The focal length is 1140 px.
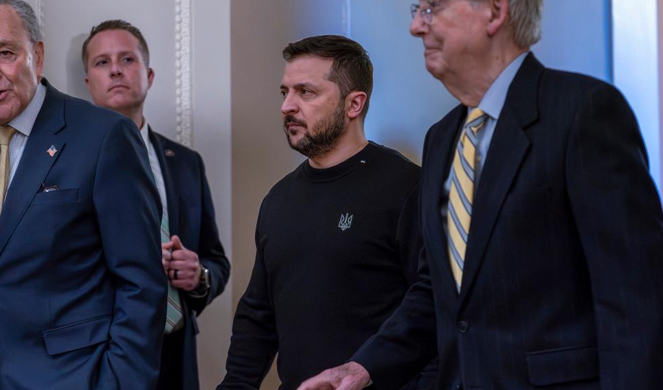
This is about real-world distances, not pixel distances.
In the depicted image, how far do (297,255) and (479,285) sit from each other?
0.90 meters

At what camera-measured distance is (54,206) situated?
8.77 ft

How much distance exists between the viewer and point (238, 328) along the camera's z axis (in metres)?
3.13

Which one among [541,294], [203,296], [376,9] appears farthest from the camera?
[376,9]

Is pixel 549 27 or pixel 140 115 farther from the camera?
pixel 549 27

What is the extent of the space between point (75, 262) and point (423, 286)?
0.83 meters

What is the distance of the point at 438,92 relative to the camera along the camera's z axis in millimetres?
5463

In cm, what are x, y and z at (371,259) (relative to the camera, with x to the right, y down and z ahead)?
(10, 17, 291)

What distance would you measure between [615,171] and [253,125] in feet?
8.15

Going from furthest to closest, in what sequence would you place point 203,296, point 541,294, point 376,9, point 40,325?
point 376,9 > point 203,296 > point 40,325 > point 541,294

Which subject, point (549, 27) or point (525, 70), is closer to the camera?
point (525, 70)

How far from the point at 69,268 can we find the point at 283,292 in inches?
23.4

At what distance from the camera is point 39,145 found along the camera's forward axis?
2759mm

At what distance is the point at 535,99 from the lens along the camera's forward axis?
220 centimetres

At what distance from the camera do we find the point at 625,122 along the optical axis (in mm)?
2097

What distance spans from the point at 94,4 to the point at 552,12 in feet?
8.19

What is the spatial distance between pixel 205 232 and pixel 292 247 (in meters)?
0.98

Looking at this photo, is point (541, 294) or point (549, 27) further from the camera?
point (549, 27)

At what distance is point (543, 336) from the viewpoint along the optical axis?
208 cm

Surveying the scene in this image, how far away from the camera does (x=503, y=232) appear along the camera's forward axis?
213 cm

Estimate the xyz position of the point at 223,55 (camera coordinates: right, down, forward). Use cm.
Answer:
(-41, -53, 431)

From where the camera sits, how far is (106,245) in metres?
2.71

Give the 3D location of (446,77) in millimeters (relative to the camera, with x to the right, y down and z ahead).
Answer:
(233, -238, 2328)
